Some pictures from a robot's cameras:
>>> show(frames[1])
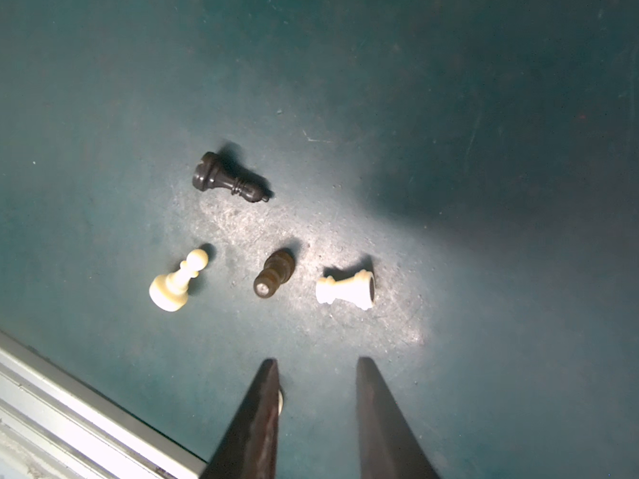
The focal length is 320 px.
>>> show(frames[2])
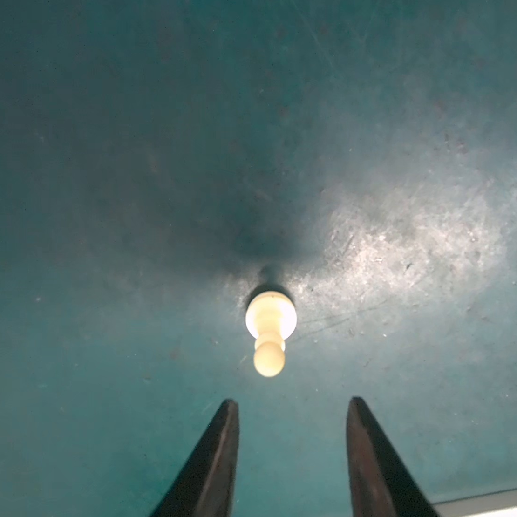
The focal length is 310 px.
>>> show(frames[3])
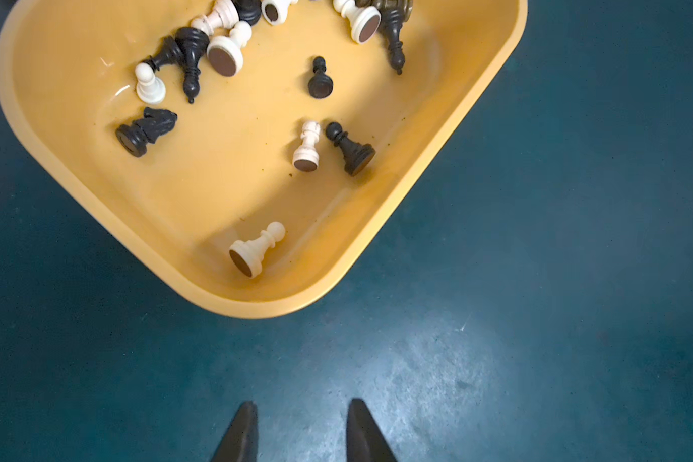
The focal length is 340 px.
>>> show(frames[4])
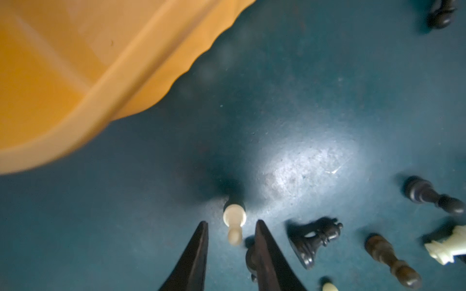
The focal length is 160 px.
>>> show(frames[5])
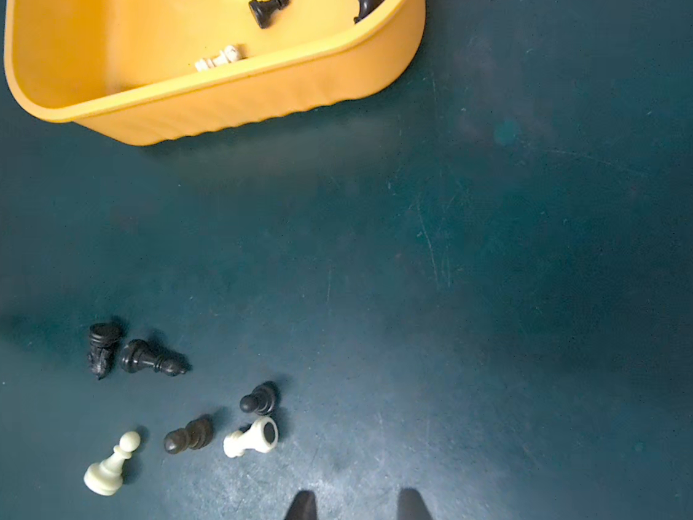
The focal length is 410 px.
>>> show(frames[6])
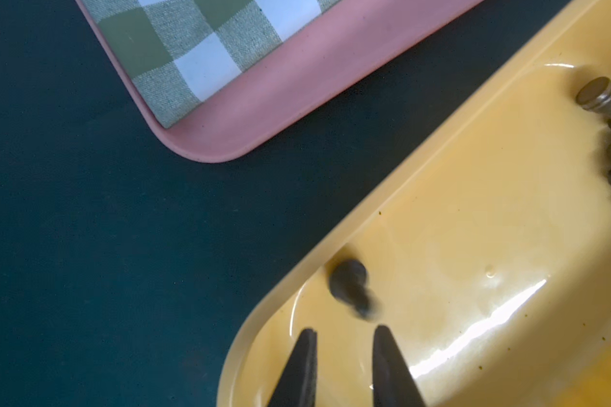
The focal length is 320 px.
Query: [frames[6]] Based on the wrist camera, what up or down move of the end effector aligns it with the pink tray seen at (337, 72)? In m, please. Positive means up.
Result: 0.056
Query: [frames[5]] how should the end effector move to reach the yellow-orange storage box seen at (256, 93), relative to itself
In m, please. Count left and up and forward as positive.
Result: 0.047, 0.074, 0.168
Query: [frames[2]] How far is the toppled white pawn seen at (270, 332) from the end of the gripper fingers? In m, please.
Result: 0.032
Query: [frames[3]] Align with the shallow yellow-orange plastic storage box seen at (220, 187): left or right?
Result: left
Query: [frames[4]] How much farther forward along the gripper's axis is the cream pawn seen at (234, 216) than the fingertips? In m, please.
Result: 0.012
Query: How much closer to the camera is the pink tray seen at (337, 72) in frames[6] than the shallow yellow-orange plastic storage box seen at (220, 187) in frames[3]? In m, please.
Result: 0.033
